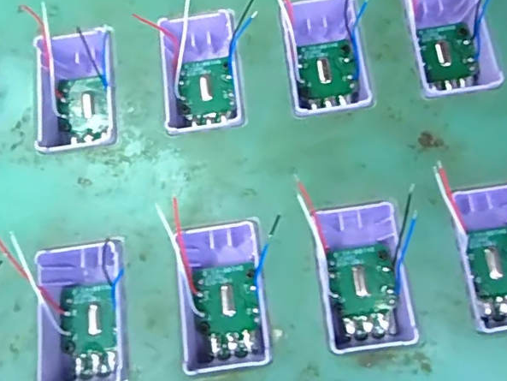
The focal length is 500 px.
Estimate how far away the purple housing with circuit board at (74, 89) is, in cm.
13.0
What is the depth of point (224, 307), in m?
0.11
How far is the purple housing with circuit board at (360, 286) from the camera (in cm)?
11.5
